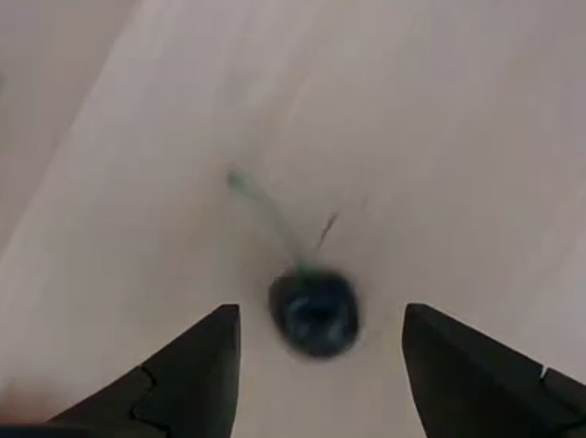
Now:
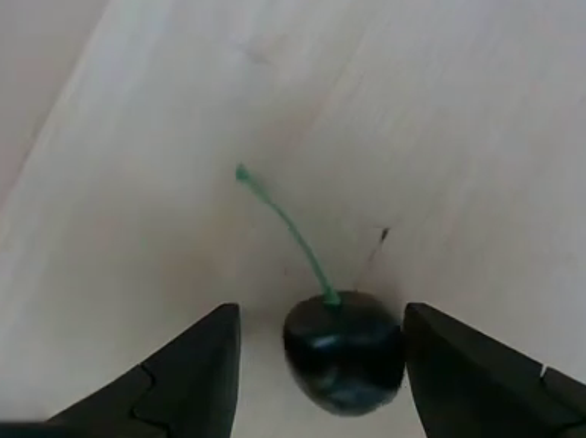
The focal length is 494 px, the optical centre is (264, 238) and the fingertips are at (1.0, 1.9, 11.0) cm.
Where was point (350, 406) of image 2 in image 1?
[320, 354]
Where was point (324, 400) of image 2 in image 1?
[300, 351]
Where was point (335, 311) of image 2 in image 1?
[305, 277]
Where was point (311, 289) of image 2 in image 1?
[285, 265]
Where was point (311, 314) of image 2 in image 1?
[285, 282]
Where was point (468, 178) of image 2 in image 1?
[405, 167]
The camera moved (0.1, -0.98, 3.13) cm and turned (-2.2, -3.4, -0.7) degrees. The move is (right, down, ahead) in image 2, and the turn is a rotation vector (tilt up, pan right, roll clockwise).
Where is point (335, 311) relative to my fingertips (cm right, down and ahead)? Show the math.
Same point in image 1: (305, 277)
Lens distortion: small
With the camera's turn undone = (305, 277) rotated by (2.2, 3.4, 0.7) degrees = (334, 259)
Parallax in y = 259 - 311 = -52 px
Pixels from centre = 259 - 238 = 21 px
Depth = (focal length * move down - pixels from centre * move ahead) / parallax = (494 * (-0.98) - 21 * 3.13) / (-52) = (-484.12 - 65.73) / (-52) = -549.85 / (-52) = 10.6 cm
Right of the camera = (x - centre x) * depth / focal length = (335 - 264) * 10.6 / 494 = 1.5 cm
Down from the camera = (y - centre y) * depth / focal length = (311 - 238) * 10.6 / 494 = 1.6 cm
Offset = (right, down, depth) - fingertips = (1.5, 1.6, 10.6) - (1.0, 1.9, 11.0) = (0.5, -0.3, -0.4) cm
Between the fingers? yes
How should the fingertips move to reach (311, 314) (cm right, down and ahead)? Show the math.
Same point in image 1: (285, 282)
Lens distortion: small
With the camera's turn undone = (285, 282) rotated by (2.2, 3.4, 0.7) degrees = (314, 264)
Parallax in y = 264 - 314 = -50 px
Pixels from centre = 264 - 238 = 26 px
Depth = (focal length * move down - pixels from centre * move ahead) / parallax = (494 * (-0.98) - 26 * 3.13) / (-50) = (-484.12 - 81.38) / (-50) = -565.5 / (-50) = 11.3 cm
Right of the camera = (x - centre x) * depth / focal length = (311 - 264) * 11.3 / 494 = 1.1 cm
Down from the camera = (y - centre y) * depth / focal length = (314 - 238) * 11.3 / 494 = 1.7 cm
Offset = (right, down, depth) - fingertips = (1.1, 1.7, 11.3) - (1.0, 1.9, 11.0) = (0.1, -0.2, 0.3) cm
Between the fingers? yes
